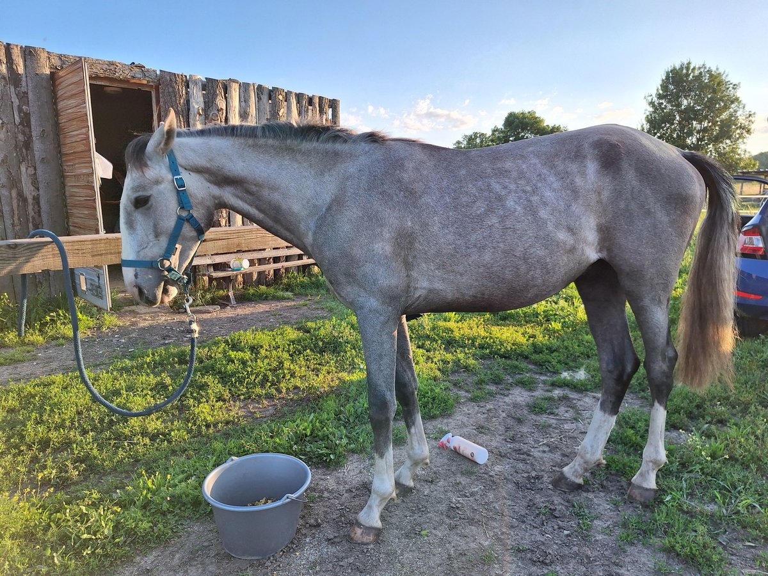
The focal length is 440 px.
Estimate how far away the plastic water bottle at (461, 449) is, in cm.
326.6
